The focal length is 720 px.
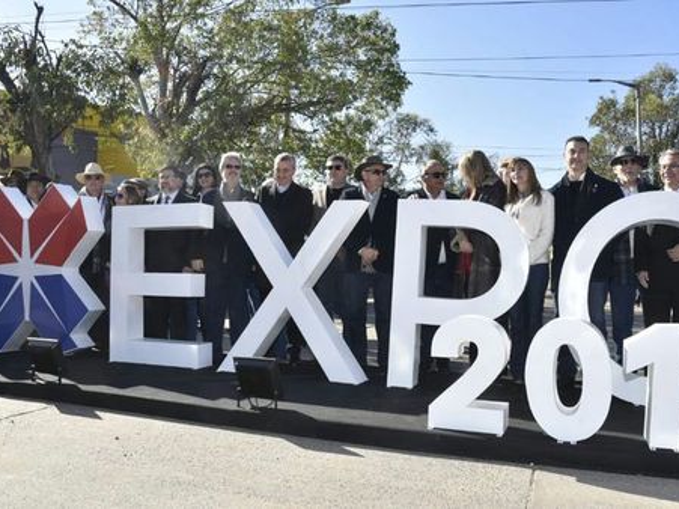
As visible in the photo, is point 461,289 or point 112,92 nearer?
point 461,289

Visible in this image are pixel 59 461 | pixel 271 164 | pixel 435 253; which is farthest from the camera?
pixel 271 164

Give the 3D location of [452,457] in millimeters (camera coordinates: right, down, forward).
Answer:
(660, 1182, 4168)

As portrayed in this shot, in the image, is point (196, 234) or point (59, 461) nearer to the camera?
point (59, 461)

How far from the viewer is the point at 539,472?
12.8 ft

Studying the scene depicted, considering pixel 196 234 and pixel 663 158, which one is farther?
pixel 196 234

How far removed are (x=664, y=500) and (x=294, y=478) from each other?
187 centimetres

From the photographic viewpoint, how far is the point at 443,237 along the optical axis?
5.97 meters

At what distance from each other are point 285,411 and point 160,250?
246cm

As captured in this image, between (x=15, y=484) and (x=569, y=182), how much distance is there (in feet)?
13.4

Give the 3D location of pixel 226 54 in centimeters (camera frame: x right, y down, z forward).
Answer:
(-286, -506, 1834)

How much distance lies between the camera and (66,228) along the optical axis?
642cm

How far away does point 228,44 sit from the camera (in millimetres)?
18051

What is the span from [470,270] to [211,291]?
7.59ft

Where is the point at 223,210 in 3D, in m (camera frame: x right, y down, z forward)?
(-1.02, -0.39, 6.35)

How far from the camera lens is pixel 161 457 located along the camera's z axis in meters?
4.17

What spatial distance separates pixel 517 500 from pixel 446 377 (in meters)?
2.40

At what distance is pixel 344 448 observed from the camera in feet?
14.3

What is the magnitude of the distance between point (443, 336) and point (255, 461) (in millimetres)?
1318

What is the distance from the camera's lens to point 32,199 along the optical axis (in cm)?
800

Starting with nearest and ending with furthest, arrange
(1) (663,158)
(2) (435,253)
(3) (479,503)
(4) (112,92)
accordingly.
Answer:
1. (3) (479,503)
2. (1) (663,158)
3. (2) (435,253)
4. (4) (112,92)

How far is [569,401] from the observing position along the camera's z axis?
497 centimetres

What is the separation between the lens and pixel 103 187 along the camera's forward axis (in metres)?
7.68
